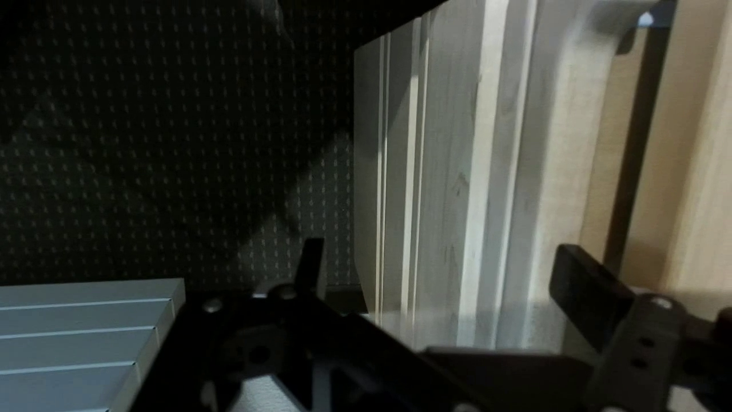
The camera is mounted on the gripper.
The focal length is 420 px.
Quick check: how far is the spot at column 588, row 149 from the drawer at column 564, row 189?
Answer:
0.6 inches
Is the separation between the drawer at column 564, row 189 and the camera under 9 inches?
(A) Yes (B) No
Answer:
A
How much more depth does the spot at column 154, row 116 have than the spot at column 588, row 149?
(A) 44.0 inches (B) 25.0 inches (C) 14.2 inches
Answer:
B
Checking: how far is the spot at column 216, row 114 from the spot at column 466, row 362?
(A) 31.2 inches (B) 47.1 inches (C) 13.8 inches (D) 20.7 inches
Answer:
A
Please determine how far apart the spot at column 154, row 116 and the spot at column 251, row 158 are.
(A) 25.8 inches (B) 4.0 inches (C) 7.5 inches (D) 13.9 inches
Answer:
C
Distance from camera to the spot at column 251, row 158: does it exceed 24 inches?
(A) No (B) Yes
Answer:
B
